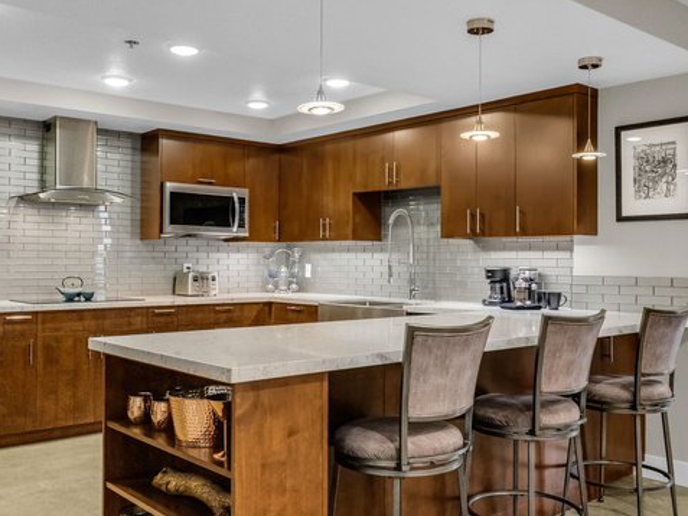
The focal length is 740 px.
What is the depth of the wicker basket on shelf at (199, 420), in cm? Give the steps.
Endpoints: (167, 396), (231, 396)
True size ≈ 20.1 cm
Size in pixels = 231 - 167 = 64 px
Depth = focal length * true size / size in pixels = 740 * 20.1 / 64 = 232.4 cm
